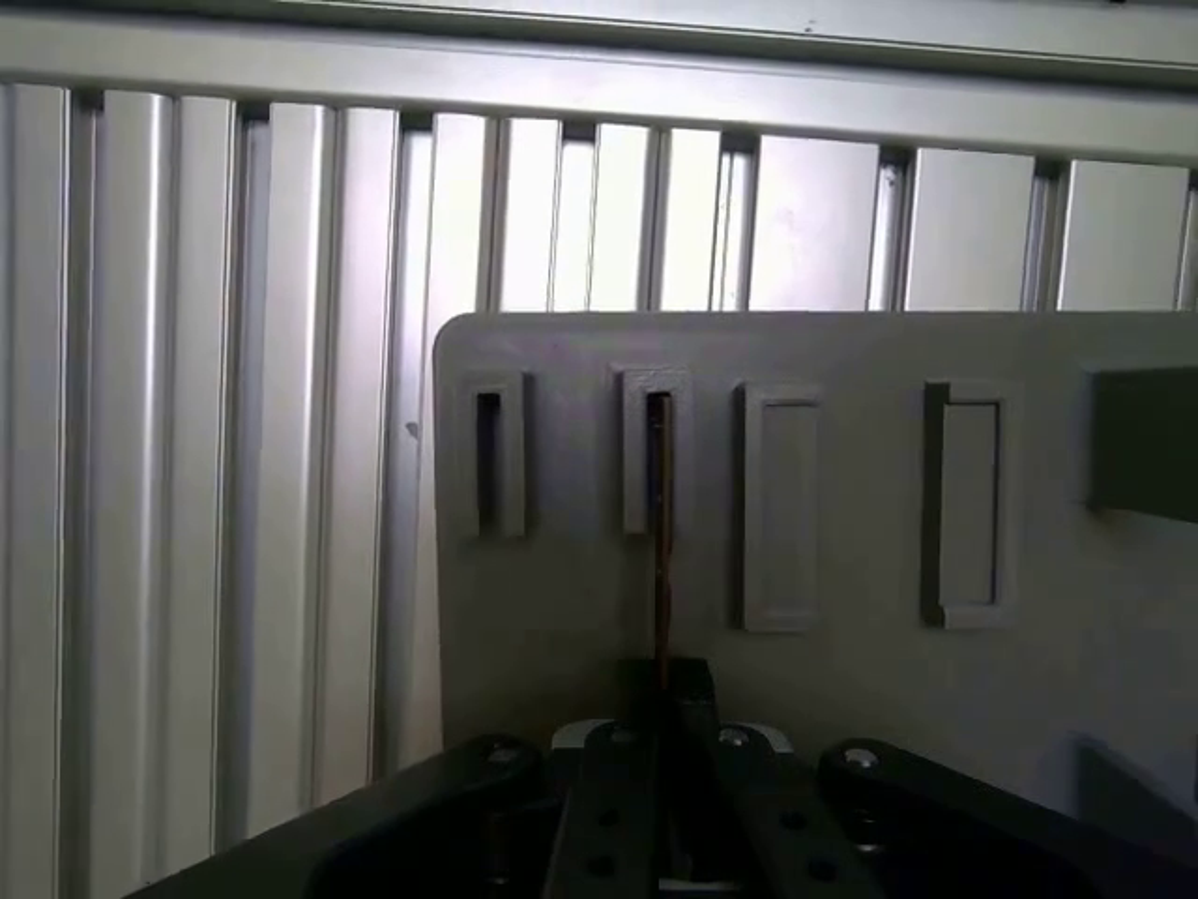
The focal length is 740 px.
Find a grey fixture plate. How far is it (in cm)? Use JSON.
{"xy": [1088, 656], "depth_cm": 18.4}
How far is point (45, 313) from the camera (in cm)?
18.0
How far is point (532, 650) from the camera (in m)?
0.180
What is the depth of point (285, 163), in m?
0.179
